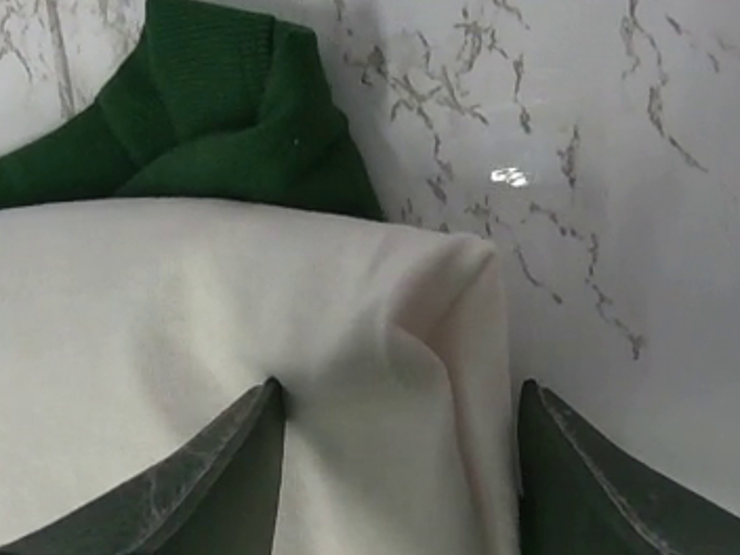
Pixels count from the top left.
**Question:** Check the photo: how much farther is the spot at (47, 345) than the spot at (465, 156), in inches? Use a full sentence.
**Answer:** The depth offset of the spot at (47, 345) relative to the spot at (465, 156) is 1.3 in.

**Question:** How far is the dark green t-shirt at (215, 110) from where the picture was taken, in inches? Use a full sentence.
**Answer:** The scene depth at the dark green t-shirt at (215, 110) is 6.4 in.

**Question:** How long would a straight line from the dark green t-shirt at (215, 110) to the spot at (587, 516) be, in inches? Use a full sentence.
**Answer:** A string stretched from the dark green t-shirt at (215, 110) to the spot at (587, 516) would measure 4.2 in.

